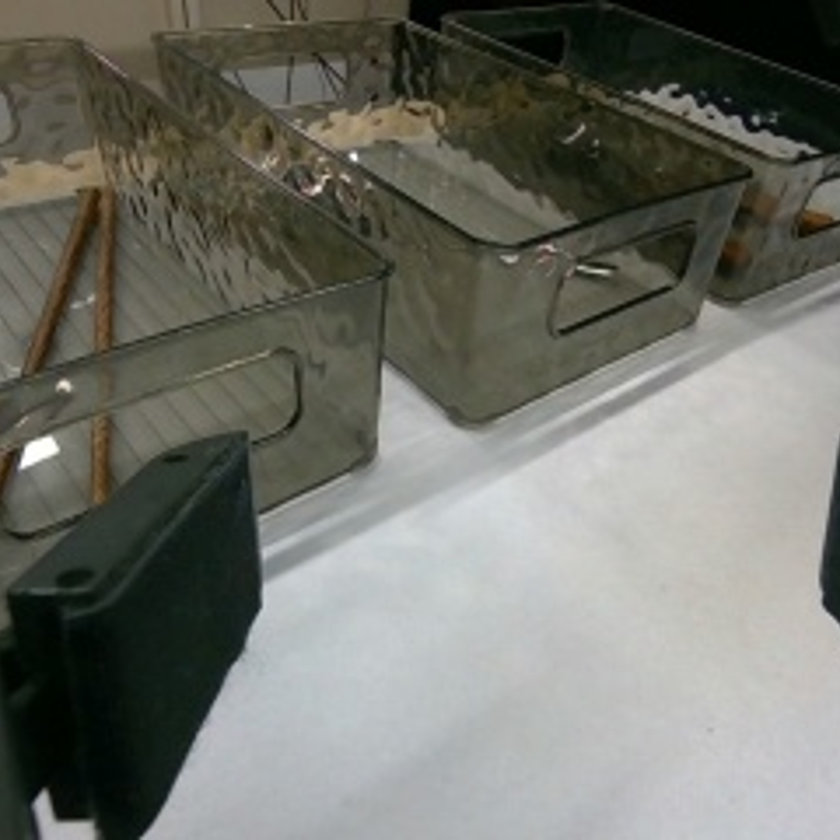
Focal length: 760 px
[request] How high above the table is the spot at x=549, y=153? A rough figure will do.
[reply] 4 cm
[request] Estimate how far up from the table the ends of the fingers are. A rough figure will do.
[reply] 11 cm
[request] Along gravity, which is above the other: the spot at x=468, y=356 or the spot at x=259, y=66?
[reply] the spot at x=259, y=66
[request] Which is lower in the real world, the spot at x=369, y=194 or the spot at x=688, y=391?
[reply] the spot at x=688, y=391
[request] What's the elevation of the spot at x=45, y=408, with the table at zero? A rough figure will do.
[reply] 7 cm
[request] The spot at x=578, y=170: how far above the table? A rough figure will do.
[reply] 4 cm
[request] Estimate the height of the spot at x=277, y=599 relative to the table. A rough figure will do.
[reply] 0 cm
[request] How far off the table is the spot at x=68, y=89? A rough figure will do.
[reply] 6 cm
